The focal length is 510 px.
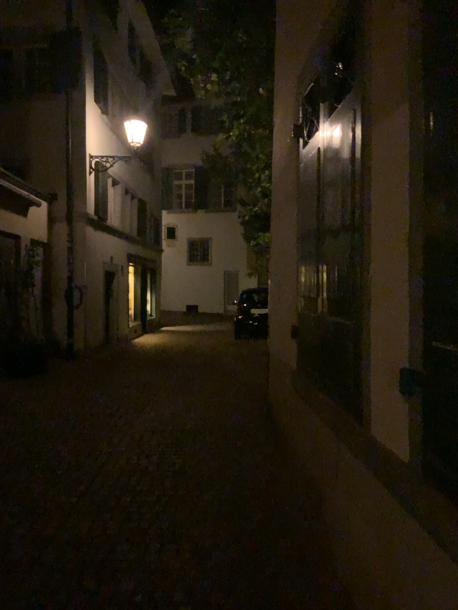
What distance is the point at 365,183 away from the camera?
7.57 ft

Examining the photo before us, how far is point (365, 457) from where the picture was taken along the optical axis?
2.28 metres

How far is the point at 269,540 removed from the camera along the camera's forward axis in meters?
3.05

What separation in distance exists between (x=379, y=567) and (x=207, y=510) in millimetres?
1641

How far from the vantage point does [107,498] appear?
12.2 ft

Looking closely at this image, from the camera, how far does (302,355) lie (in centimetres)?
354

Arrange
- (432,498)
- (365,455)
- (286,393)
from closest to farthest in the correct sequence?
1. (432,498)
2. (365,455)
3. (286,393)

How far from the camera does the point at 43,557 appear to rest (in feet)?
9.52

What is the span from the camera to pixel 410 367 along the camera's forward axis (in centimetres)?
181

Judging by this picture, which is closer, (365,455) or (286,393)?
(365,455)

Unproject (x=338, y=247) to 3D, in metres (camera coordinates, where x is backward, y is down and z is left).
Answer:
(-2.72, -0.27, -0.59)

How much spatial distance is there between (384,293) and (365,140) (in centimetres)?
72

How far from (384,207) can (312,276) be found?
1238mm

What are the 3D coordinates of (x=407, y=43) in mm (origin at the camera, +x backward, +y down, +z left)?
(-1823, -912, -642)

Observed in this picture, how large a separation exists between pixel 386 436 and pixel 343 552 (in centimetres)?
85

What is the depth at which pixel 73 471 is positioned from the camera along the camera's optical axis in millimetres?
4191

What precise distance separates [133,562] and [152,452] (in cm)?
186

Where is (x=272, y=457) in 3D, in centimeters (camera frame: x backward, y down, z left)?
(-450, 140, -39)

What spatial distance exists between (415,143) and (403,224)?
32 cm

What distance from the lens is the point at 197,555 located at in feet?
9.54

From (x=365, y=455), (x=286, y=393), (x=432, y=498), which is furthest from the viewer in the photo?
(x=286, y=393)
